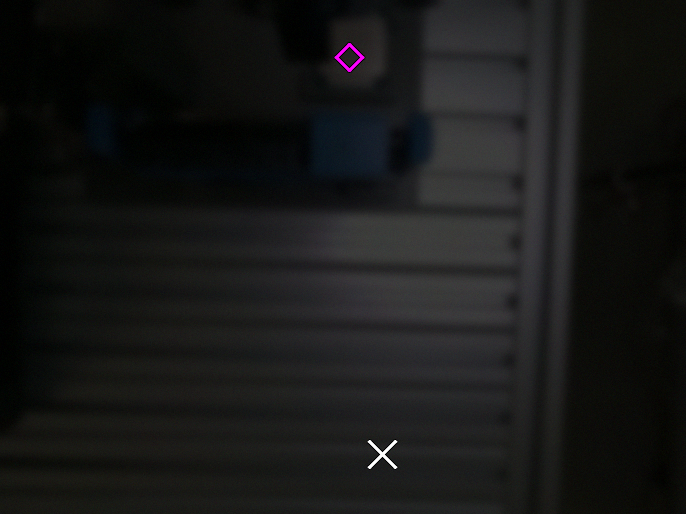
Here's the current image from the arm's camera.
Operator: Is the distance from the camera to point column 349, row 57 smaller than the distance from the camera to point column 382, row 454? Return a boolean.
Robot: True
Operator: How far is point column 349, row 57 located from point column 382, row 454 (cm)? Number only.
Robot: 26.0
